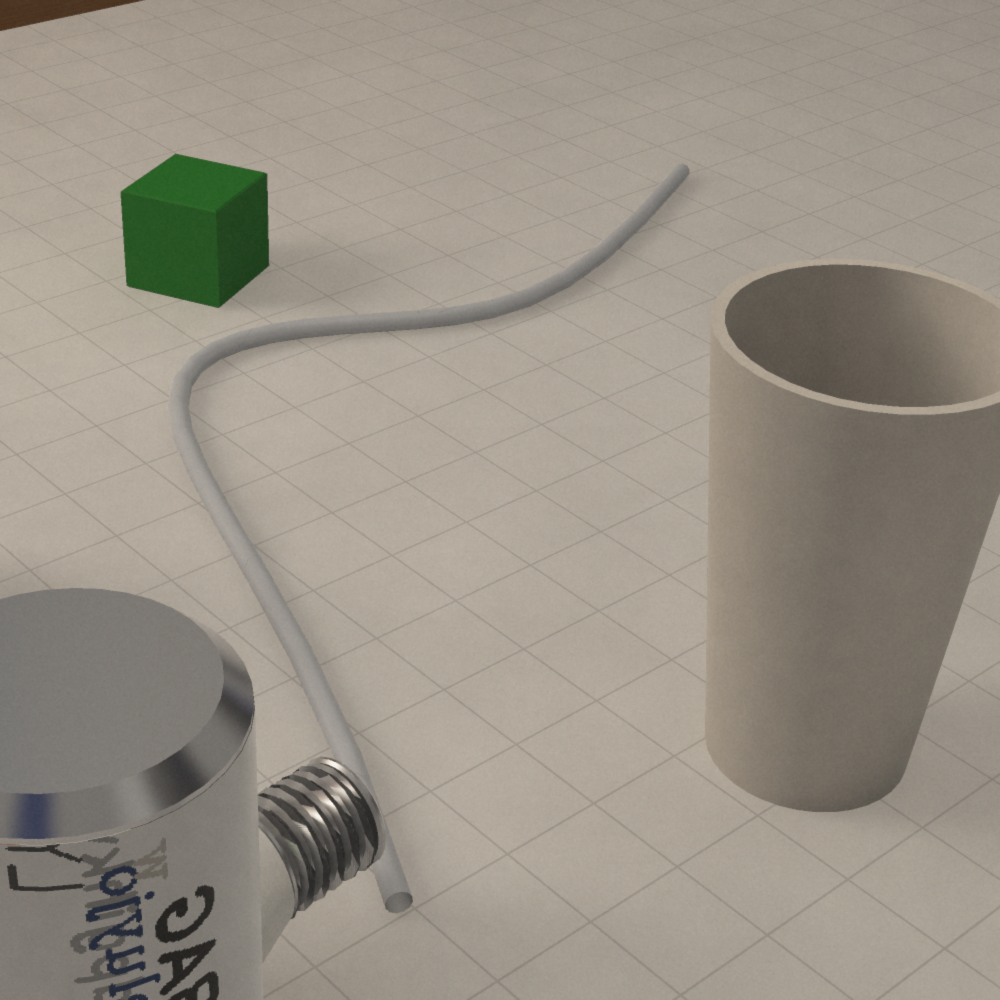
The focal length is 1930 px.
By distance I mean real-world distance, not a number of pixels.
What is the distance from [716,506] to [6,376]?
27.2 centimetres

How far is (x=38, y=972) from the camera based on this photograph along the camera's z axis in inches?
10.10

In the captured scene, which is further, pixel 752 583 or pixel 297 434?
pixel 297 434

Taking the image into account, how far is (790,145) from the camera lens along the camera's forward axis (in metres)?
0.790

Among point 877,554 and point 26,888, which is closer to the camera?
point 26,888

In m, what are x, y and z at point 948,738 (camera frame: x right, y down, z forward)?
(0.110, 0.059, 0.474)

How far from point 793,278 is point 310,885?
170 millimetres

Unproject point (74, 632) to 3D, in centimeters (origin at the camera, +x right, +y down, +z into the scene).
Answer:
(-6.0, 1.9, 27.4)

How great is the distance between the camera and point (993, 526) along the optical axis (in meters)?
0.556

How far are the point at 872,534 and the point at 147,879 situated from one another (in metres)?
0.194

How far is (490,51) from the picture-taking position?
34.15 inches

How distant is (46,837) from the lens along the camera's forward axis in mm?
244

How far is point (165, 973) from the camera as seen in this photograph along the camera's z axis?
0.264 m

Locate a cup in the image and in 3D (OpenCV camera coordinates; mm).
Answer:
(841, 517), at (70, 4, 396)

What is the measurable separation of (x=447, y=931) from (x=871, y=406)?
14.2 cm

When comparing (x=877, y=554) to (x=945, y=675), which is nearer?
(x=877, y=554)

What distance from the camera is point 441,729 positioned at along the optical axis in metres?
0.468

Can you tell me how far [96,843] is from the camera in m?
0.246
